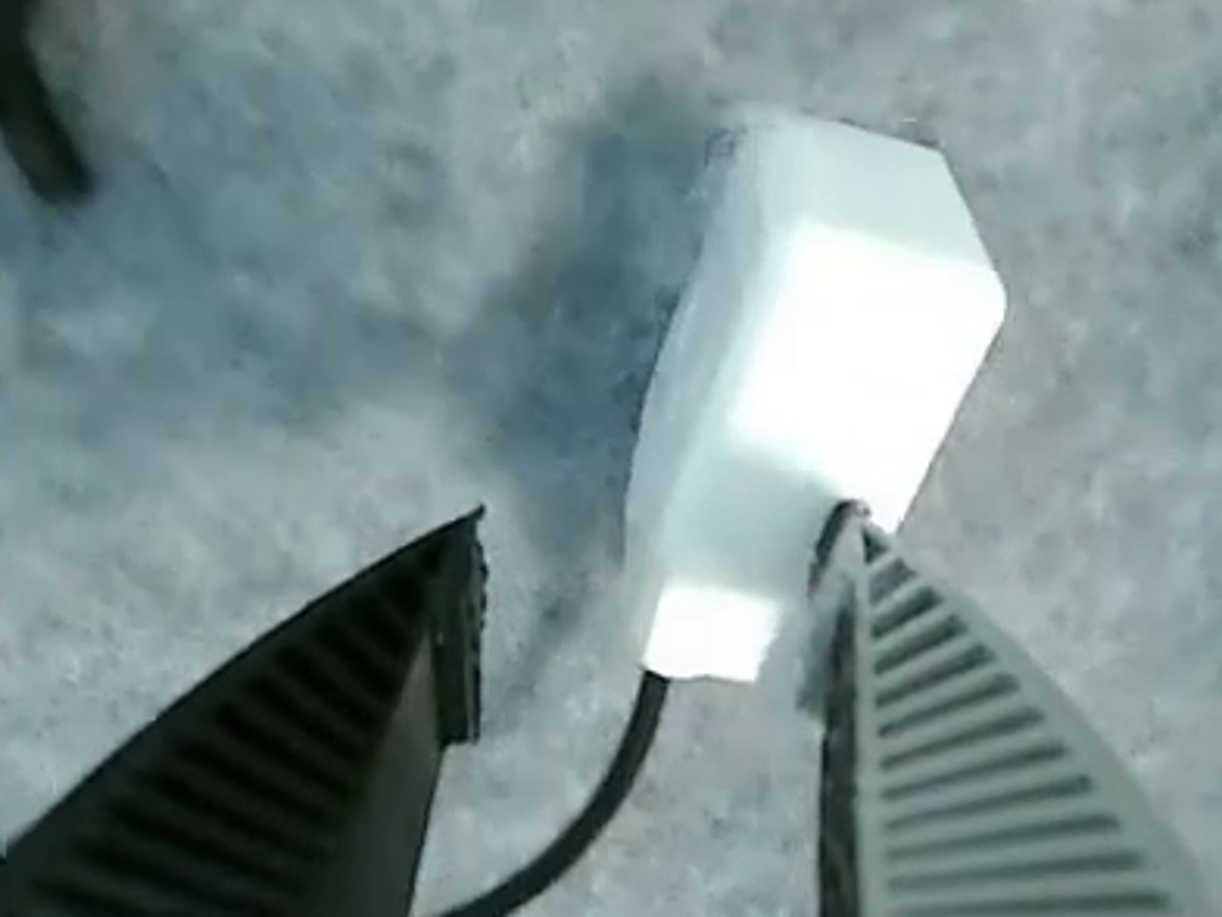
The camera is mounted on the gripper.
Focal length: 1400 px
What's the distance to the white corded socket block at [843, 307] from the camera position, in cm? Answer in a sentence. In camera coordinates, the white corded socket block at [843, 307] has a depth of 12.7 cm.
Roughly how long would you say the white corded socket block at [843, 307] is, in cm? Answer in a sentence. The overall length of the white corded socket block at [843, 307] works out to 5.9 cm.
